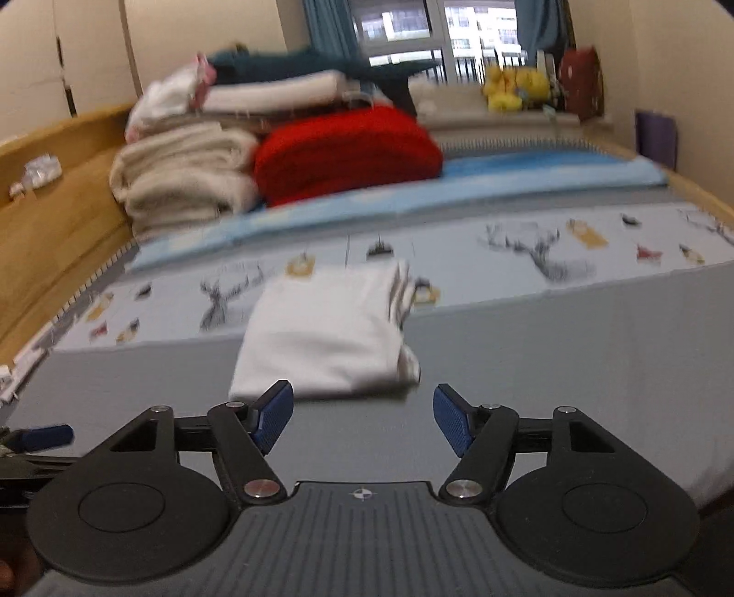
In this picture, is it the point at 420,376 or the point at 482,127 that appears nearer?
the point at 420,376

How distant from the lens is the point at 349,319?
1.465 feet

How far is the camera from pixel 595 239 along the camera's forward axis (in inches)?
23.70

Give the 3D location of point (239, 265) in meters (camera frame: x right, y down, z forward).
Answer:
(-0.304, -0.103, 0.793)

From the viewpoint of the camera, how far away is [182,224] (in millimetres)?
1078

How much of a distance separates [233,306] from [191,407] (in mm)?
251

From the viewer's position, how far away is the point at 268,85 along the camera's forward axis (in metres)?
0.97

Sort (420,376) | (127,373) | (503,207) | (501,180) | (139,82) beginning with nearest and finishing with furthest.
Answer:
(420,376), (127,373), (503,207), (501,180), (139,82)

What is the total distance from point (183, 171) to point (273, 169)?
33.7cm

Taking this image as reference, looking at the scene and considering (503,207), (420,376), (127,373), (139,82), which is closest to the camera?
(420,376)

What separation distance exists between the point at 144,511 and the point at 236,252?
891mm

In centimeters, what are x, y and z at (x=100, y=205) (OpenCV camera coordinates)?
(-102.2, -39.2, 99.5)

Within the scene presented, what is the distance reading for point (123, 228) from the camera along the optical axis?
113.1 centimetres

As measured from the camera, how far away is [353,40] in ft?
5.48

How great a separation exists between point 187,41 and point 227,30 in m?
0.23

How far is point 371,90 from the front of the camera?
1.03 meters

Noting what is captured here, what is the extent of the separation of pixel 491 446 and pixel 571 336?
426 millimetres

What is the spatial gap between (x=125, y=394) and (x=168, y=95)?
1042 mm

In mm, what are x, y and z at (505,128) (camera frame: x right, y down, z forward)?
(653, -826, 1342)

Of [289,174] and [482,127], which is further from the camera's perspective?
[482,127]

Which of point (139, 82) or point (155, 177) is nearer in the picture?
point (155, 177)

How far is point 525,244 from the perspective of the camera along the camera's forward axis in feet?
2.08

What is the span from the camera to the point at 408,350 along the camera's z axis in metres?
0.46
